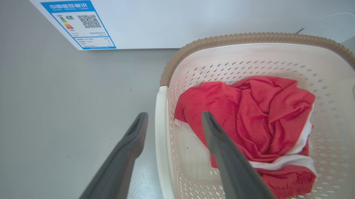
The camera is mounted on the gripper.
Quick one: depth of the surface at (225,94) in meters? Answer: 0.244
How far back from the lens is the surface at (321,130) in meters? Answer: 0.236
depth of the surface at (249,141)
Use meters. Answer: 0.216
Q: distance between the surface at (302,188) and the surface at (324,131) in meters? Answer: 0.128
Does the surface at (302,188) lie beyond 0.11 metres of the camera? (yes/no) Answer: yes
